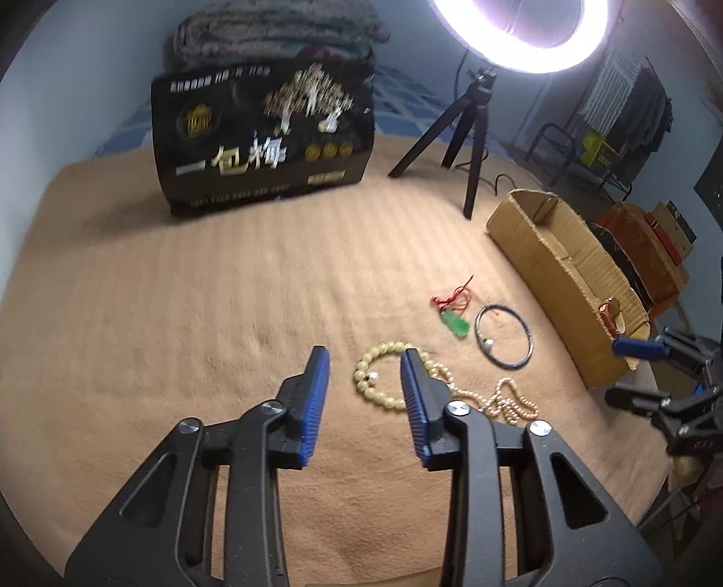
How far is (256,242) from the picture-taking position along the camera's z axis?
0.248 meters

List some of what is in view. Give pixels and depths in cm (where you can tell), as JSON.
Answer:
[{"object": "black carton", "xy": [267, 136], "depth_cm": 23.6}, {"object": "cream bead bracelet", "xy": [384, 375]}, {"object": "tan cloth", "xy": [181, 316], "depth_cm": 18.7}, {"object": "cardboard box", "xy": [561, 267], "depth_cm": 23.5}, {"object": "dark wire hoop", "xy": [504, 337]}, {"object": "red cord", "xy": [455, 302]}]

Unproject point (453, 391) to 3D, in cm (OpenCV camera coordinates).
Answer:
(7.2, 8.4, 20.1)

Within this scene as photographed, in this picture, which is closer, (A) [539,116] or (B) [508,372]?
(B) [508,372]

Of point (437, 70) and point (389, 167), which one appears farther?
point (437, 70)

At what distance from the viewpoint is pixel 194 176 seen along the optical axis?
0.702ft

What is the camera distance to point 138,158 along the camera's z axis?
0.941ft

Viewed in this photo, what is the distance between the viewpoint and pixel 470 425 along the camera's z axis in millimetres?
69

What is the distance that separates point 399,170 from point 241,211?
0.223 metres

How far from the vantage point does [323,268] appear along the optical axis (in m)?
0.246

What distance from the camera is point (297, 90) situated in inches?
8.62

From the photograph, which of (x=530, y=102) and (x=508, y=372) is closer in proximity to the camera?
(x=508, y=372)

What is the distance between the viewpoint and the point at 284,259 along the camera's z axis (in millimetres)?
243

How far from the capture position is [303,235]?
0.266 metres

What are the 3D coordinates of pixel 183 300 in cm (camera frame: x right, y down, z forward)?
(-14.7, 1.3, 19.5)

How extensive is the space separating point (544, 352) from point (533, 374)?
0.113 ft

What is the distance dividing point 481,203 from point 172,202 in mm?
408

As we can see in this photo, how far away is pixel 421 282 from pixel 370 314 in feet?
0.213
